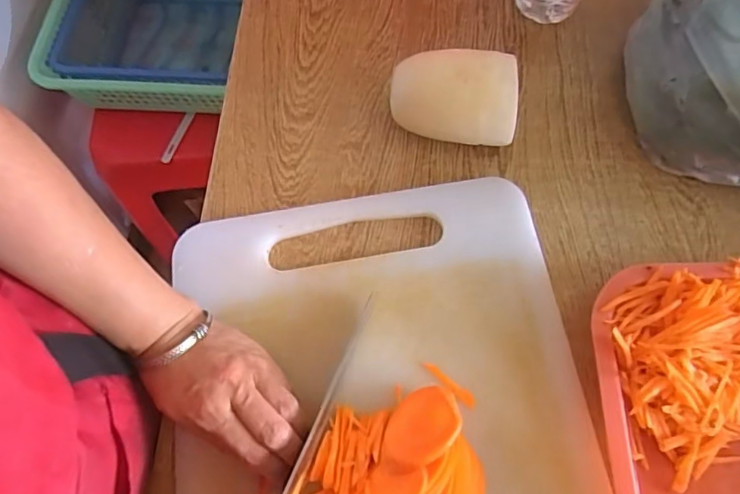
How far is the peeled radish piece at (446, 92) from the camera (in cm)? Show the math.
Endpoints: (389, 98), (518, 98)
Actual span ≈ 11.3 cm
Span in the image = 518 − 389 = 129 px
Focal length ≈ 540 px
Distance from the camera = focal length × actual span / span in the image = 540 × 11.3 / 129 = 47.3 cm
